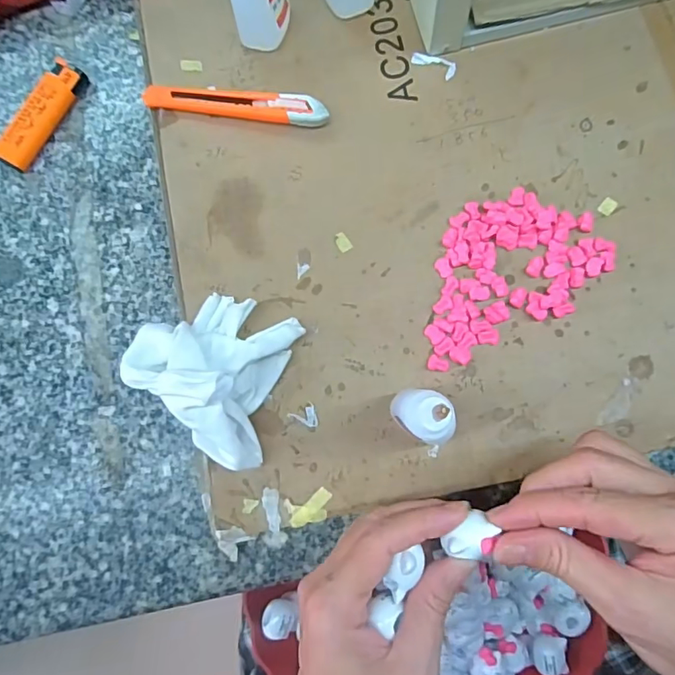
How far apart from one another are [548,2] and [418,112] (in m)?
0.102

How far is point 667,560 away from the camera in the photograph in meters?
0.195

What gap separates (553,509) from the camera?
8.43 inches

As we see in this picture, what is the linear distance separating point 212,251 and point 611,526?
25.4cm

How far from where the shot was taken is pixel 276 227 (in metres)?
0.316

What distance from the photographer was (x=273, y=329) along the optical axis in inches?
11.48

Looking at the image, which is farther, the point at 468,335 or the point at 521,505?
the point at 468,335

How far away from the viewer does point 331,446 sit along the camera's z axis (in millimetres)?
292

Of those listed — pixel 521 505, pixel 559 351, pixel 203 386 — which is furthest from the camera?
pixel 559 351

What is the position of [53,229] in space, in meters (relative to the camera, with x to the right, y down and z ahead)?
(-0.189, -0.072, 0.337)

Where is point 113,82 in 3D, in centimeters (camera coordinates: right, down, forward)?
(-15.7, -17.9, 35.4)

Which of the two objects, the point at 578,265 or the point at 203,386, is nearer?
the point at 203,386

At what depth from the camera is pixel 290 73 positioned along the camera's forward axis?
0.338m

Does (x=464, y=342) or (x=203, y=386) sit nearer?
(x=203, y=386)

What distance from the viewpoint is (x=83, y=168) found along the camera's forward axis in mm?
343

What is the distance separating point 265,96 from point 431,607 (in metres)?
0.305

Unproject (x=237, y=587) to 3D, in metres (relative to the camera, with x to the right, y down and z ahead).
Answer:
(-0.058, 0.144, 0.291)

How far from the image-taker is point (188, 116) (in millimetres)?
333

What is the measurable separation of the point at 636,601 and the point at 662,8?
1.154ft

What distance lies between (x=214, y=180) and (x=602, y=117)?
247 mm

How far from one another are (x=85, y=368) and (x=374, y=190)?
0.704ft

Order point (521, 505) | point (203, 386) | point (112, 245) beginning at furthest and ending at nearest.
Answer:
1. point (112, 245)
2. point (203, 386)
3. point (521, 505)

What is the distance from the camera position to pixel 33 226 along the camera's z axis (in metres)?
0.338
